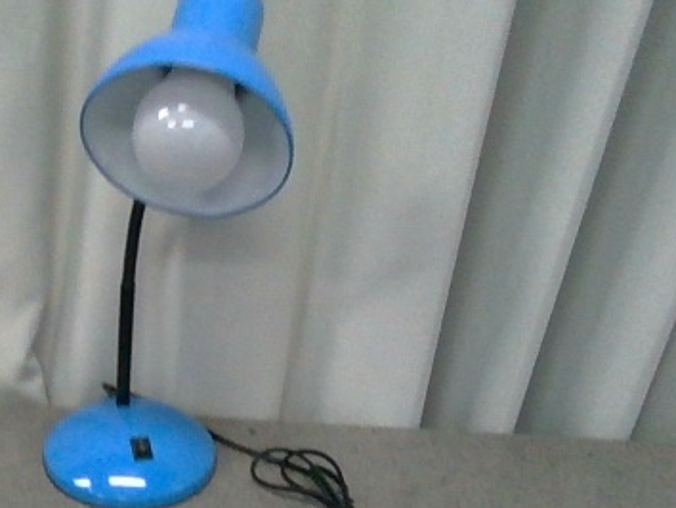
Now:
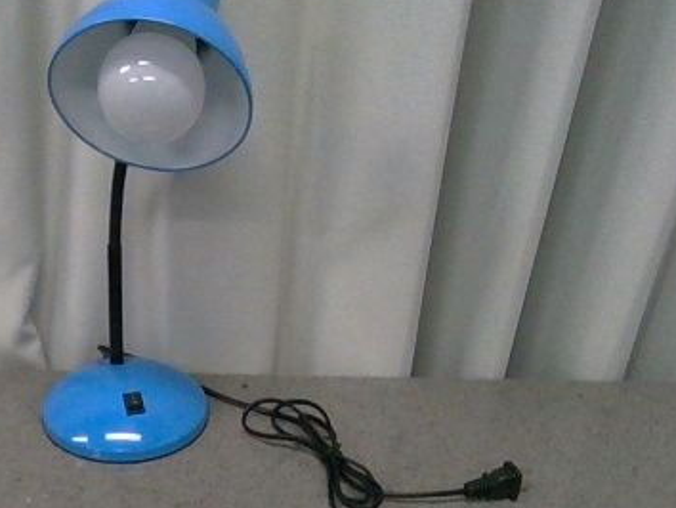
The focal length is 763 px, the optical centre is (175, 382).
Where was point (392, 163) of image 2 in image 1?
[414, 213]
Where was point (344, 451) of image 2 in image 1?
[357, 507]
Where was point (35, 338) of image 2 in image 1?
[37, 374]
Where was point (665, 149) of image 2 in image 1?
out of view
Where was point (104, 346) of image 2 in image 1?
[109, 386]
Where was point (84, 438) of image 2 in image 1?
[87, 482]
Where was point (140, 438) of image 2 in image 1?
[145, 484]
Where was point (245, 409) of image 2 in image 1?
[254, 458]
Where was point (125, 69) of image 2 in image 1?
[162, 115]
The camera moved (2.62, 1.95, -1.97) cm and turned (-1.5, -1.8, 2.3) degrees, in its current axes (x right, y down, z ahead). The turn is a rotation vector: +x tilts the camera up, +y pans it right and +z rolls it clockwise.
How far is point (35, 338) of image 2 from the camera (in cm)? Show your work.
Same point in image 1: (37, 374)
Lens distortion: small
Without the rotation = (37, 374) rotated by (1.5, 1.8, -2.3) degrees = (61, 359)
Parallax in x = 61 - 35 = 26 px
Pixels from centre = 61 - 175 = -114 px
Depth = (focal length * move right - pixels from centre * move ahead) / parallax = (763 * 2.62 - (-114) * (-1.97)) / 26 = (1999.06 - 224.58) / 26 = 1774.48 / 26 = 68.2 cm
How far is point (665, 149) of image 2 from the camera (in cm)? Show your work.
Same point in image 1: out of view, so can't triangulate
Depth by eye ~ 59.4 cm
